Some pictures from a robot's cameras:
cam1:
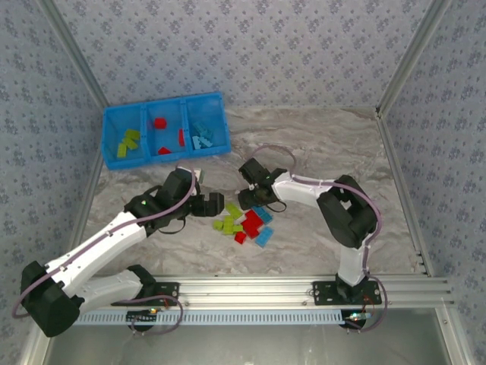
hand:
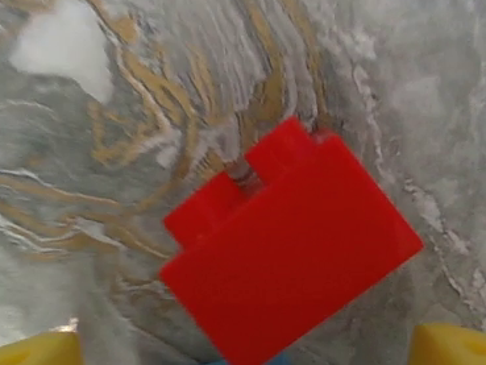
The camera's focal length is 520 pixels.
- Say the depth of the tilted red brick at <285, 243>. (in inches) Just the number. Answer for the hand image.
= 2.7
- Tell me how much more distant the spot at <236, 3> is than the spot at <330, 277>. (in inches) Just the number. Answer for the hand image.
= 1.0
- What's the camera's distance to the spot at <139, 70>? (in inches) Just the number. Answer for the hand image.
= 3.9
